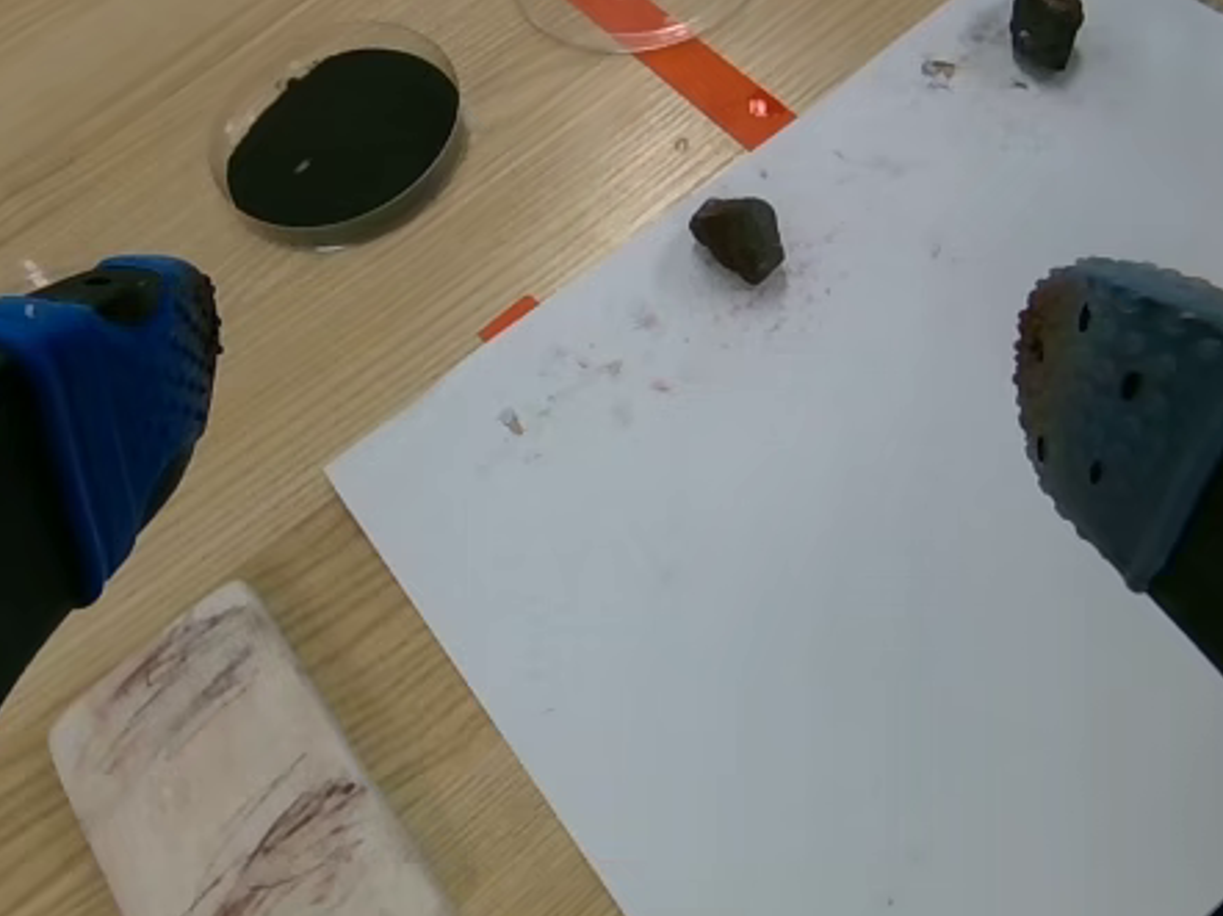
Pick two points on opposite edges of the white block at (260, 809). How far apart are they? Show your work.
Actual size ≈ 6.3 cm
Edges: (115, 901), (352, 752)
Apparent size = √((352 − 115)² + (901 − 752)²) = 280 px
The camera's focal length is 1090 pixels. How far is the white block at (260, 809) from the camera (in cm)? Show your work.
Depth = focal length × actual size ÷ apparent size = 1090 × 6.3 ÷ 280 = 24.5 cm
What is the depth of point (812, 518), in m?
0.277
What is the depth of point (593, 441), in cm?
29.9
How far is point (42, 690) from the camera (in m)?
0.294
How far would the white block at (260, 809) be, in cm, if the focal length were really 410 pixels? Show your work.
Depth = focal length × actual size ÷ apparent size = 410 × 6.3 ÷ 280 = 9.2 cm
